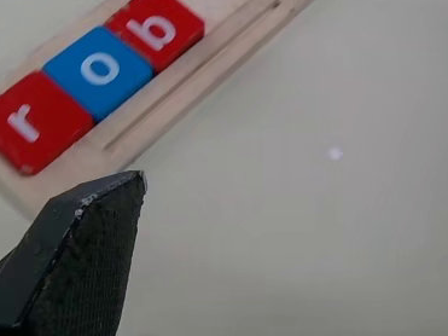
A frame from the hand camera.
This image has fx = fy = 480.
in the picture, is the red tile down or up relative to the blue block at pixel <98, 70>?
down
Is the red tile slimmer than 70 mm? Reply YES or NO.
YES
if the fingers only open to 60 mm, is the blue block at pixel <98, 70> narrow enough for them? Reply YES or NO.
YES
